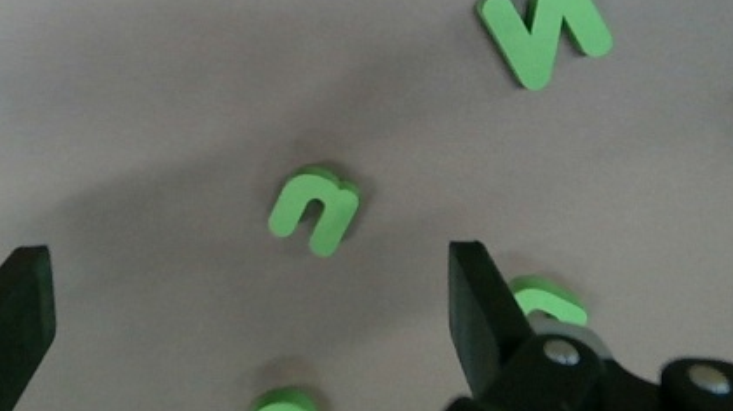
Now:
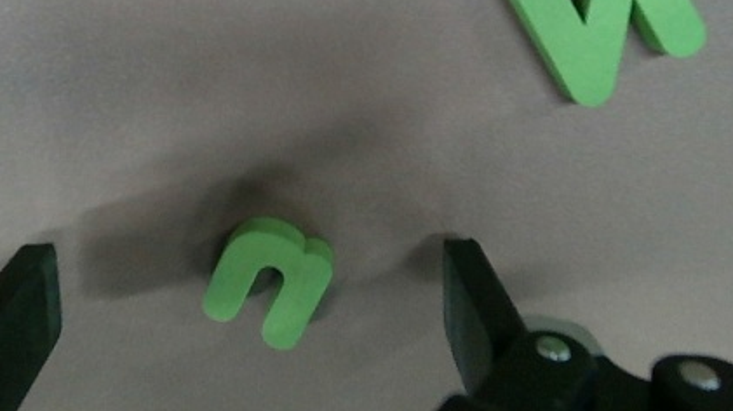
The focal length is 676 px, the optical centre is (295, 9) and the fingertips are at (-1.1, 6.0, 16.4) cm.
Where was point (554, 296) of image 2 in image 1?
[512, 224]
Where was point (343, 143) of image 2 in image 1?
[366, 115]
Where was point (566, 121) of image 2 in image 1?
[520, 100]
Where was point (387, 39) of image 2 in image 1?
[397, 43]
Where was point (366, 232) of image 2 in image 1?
[382, 176]
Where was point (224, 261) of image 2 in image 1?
[283, 195]
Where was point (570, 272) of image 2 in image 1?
[521, 206]
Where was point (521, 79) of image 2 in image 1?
[489, 70]
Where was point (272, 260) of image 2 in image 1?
[317, 194]
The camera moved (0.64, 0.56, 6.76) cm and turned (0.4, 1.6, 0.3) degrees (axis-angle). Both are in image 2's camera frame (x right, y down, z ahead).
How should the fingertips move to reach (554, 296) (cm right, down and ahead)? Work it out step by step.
Same point in image 1: (512, 224)
Lens distortion: small
Corrected for the turn = (512, 224) rotated by (-0.4, -1.6, -0.3) degrees = (493, 226)
Disparity in y = 226 - 296 = -70 px
Pixels from centre = 226 - 9 = 217 px
Depth = (focal length · move down - pixels from centre · move ahead) / disparity = (676 · 0.56 - 217 · 6.76) / (-70) = (378.56 - 1466.92) / (-70) = -1088.36 / (-70) = 15.5 cm
Right of the camera = (x - centre x) · depth / focal length = (554 - 295) · 15.5 / 676 = 5.9 cm
Down from the camera = (y - centre y) · depth / focal length = (296 - 9) · 15.5 / 676 = 6.6 cm
From the fingertips = (right, down, depth) - fingertips = (5.9, 6.6, 15.5) - (-1.1, 6.0, 16.4) = (7.0, 0.6, -0.9) cm
If I closed now, would that point be between the fingertips? no
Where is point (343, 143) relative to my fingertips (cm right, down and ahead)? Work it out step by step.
Same point in image 1: (366, 115)
Lens distortion: small
Corrected for the turn = (366, 115) rotated by (-0.4, -1.6, -0.3) degrees = (348, 119)
Disparity in y = 119 - 143 = -24 px
Pixels from centre = 119 - 9 = 110 px
Depth = (focal length · move down - pixels from centre · move ahead) / disparity = (676 · 0.56 - 110 · 6.76) / (-24) = (378.56 - 743.6) / (-24) = -365.04 / (-24) = 15.2 cm
Right of the camera = (x - centre x) · depth / focal length = (343 - 295) · 15.2 / 676 = 1.1 cm
Down from the camera = (y - centre y) · depth / focal length = (143 - 9) · 15.2 / 676 = 3.0 cm
From the fingertips = (right, down, depth) - fingertips = (1.1, 3.0, 15.2) - (-1.1, 6.0, 16.4) = (2.2, -3.0, -1.2) cm
If I closed now, would that point be between the fingertips? no
